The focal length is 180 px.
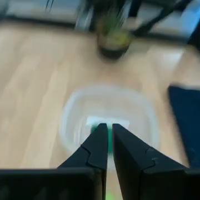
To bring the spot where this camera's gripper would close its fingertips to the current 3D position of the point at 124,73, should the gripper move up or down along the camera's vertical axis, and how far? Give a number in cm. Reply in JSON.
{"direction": "up", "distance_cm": 9.6}

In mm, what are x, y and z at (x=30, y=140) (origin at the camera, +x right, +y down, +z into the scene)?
(-127, 75, 323)

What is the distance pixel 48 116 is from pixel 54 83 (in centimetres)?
10.8

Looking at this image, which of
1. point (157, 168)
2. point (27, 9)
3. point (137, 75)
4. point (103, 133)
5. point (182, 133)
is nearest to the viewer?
point (157, 168)

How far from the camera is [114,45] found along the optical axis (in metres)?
0.497

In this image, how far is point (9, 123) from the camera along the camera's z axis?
0.344 meters

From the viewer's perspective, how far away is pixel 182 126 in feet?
1.245

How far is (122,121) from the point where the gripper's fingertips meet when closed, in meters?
0.275

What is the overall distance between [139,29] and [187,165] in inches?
19.27

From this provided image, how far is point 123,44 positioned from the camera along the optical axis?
500mm

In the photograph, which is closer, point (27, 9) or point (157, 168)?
point (157, 168)

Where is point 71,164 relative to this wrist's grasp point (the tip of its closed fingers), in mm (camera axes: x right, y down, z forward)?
(-16, 2, -49)

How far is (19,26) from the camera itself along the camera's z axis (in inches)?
25.18

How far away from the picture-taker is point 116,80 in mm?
485

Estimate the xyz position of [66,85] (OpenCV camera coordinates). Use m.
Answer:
(-0.084, -0.036, 0.445)

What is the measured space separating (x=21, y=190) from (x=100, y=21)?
1.794 feet

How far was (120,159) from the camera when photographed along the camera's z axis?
0.283 ft

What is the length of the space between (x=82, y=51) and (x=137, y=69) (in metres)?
0.181

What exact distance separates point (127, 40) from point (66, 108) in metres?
0.281

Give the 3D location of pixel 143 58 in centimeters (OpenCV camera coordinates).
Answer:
(13.8, -13.5, 58.4)

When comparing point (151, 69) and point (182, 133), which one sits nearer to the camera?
point (182, 133)

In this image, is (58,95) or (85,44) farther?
(85,44)

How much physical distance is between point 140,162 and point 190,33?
0.798m

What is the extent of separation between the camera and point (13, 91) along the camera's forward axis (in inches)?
16.01

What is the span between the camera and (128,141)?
8.1cm

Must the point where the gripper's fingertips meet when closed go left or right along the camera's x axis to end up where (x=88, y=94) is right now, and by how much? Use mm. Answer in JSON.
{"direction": "left", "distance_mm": 30}

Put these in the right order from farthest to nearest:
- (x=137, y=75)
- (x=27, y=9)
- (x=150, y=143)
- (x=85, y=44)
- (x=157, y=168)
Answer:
(x=27, y=9) → (x=85, y=44) → (x=137, y=75) → (x=150, y=143) → (x=157, y=168)
